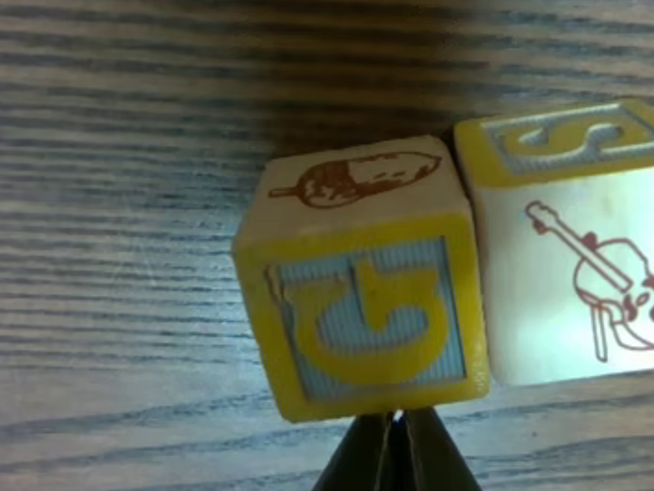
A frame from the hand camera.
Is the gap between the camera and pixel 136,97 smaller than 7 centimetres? no
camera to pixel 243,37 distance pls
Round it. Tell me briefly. About 9 centimetres.
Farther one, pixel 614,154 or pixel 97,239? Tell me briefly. It's pixel 97,239.
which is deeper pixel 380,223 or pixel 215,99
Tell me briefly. Pixel 215,99 sits farther back.
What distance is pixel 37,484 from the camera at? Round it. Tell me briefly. Roughly 14 centimetres.
